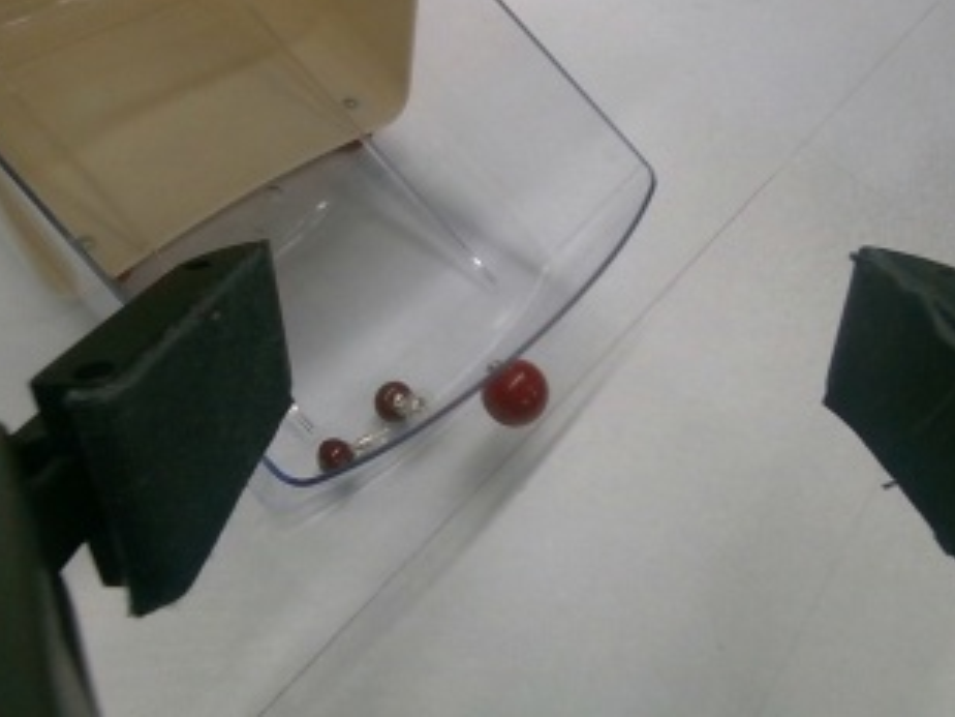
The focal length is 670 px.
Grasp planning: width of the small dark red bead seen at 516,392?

About 1.5 centimeters across.

